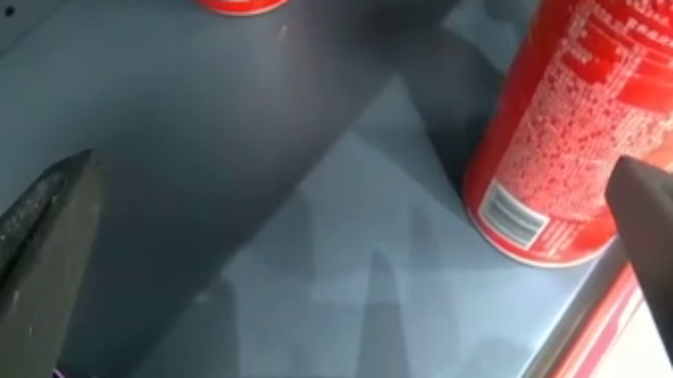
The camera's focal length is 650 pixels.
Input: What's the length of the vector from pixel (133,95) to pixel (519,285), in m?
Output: 0.194 m.
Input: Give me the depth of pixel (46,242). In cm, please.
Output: 9.4 cm.
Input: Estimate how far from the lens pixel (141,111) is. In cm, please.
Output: 29.9 cm.
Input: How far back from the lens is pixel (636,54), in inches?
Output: 6.3 in.
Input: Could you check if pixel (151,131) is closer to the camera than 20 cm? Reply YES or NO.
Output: NO.
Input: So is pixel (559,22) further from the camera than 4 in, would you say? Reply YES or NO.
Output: YES.
